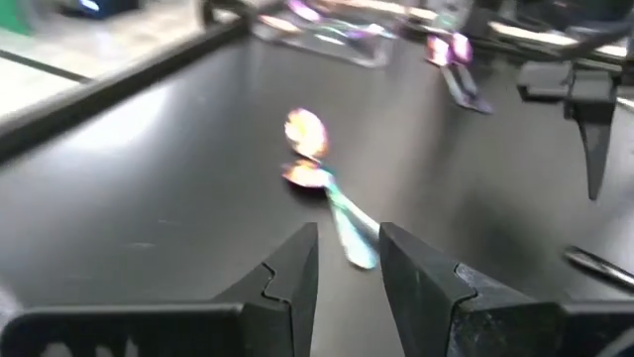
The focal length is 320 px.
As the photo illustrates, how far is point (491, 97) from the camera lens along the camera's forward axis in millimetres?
414

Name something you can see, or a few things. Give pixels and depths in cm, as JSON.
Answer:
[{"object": "iridescent spoons", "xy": [309, 149], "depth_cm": 30.1}]

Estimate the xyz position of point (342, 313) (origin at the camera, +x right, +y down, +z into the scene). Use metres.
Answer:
(0.014, 0.083, 0.200)

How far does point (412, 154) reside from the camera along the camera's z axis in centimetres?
32.0

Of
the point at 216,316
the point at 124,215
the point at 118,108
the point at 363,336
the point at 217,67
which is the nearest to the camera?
the point at 216,316

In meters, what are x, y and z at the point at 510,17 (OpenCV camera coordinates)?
(0.327, -0.282, 0.546)

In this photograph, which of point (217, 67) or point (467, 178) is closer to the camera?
point (467, 178)

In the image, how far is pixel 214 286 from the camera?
208 mm

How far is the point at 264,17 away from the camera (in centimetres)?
52.1

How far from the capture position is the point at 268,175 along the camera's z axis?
287mm

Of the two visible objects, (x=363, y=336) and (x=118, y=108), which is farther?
(x=118, y=108)

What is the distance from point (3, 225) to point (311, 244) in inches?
10.71

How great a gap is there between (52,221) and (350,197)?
0.23 meters

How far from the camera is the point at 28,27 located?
87.24 inches

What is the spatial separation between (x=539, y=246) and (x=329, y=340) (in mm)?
181

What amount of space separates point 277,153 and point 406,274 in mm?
243

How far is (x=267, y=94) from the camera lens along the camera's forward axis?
388 millimetres

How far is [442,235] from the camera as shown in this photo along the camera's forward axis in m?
0.25
